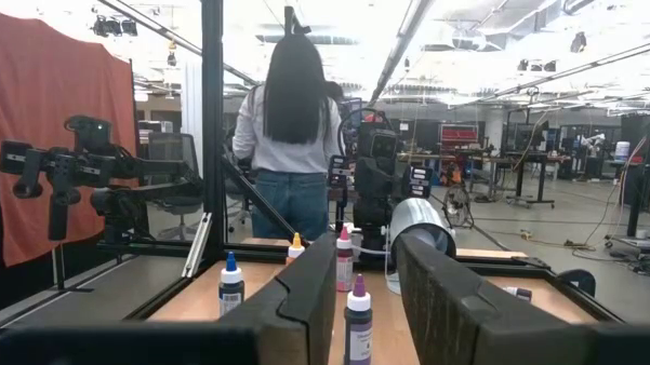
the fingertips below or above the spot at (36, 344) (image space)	above
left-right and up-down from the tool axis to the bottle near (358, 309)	right 0.01 m / down 0.21 m
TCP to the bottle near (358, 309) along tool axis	0.24 m
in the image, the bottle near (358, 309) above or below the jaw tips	below
